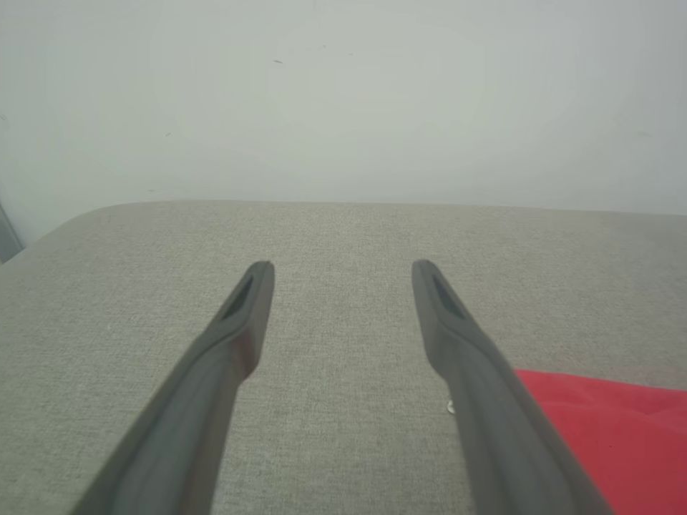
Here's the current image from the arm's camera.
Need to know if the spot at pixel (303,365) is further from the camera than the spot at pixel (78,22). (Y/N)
N.
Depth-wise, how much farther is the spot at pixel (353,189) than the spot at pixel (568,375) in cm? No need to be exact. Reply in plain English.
The depth of the spot at pixel (353,189) exceeds that of the spot at pixel (568,375) by 45 centimetres.
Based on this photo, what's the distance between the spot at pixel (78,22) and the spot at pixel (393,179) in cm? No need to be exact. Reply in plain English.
From the spot at pixel (78,22) to the spot at pixel (393,179) it is 58 centimetres.
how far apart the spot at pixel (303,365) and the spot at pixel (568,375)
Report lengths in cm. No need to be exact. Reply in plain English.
A string stretched from the spot at pixel (303,365) to the spot at pixel (568,375) would measure 18 centimetres.
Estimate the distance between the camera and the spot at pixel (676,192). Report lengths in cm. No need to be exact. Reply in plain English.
As far as I can tell, the spot at pixel (676,192) is 65 centimetres from the camera.
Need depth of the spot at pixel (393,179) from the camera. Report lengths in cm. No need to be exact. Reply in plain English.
The spot at pixel (393,179) lies at roughly 66 centimetres from the camera.
